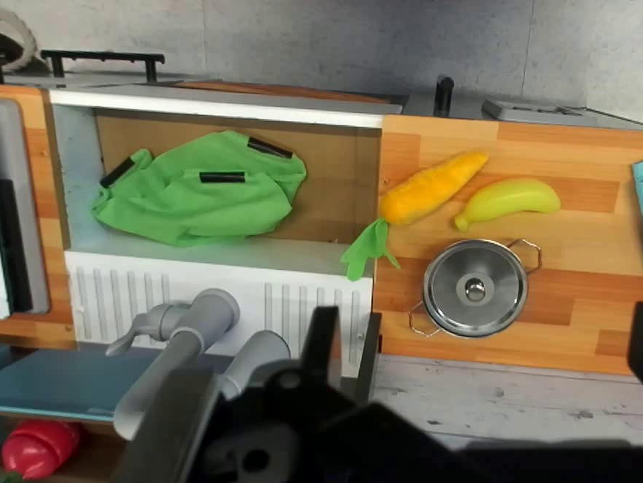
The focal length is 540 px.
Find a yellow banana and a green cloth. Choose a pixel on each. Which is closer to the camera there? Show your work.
Yellow banana: at (510, 202), depth ≈ 48.9 cm
Green cloth: at (198, 190), depth ≈ 59.5 cm
Comparison: 48.9 < 59.5
Closer to the camera: yellow banana
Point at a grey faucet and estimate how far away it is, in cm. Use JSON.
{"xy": [216, 311], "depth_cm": 53.4}
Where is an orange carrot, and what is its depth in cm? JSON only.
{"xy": [433, 190], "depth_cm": 48.3}
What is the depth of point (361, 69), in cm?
99.9
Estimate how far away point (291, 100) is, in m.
0.54
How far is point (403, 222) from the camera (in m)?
0.50
